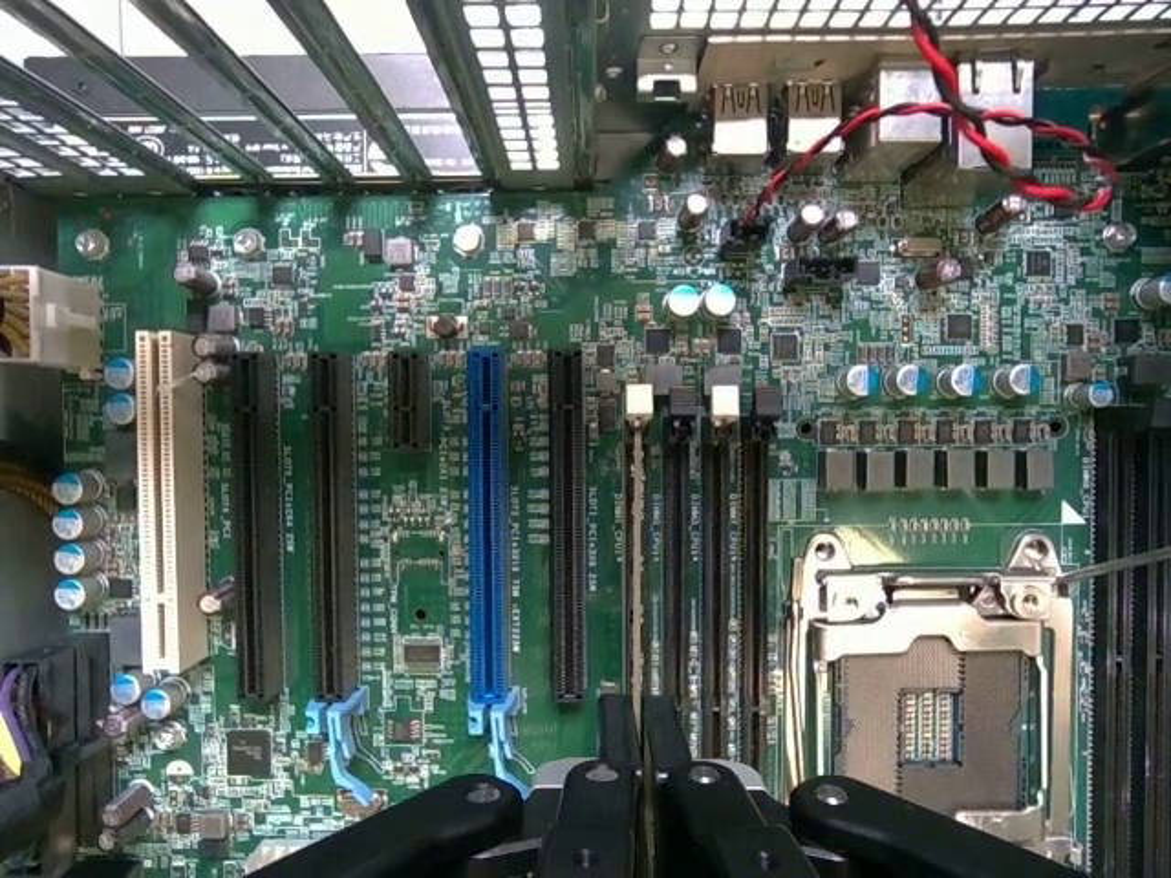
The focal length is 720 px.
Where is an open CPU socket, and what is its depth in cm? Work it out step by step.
Pixel: (945, 705)
Edges: (785, 696), (1071, 696)
Apparent size = 1071 − 785 = 286 px
Physical size ≈ 7.6 cm
Distance = focal length × physical size / apparent size = 720 × 7.6 / 286 = 19.1 cm
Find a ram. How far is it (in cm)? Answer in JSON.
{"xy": [637, 547], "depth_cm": 18.8}
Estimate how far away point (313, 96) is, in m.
0.189
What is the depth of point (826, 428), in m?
0.191
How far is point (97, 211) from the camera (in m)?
0.190
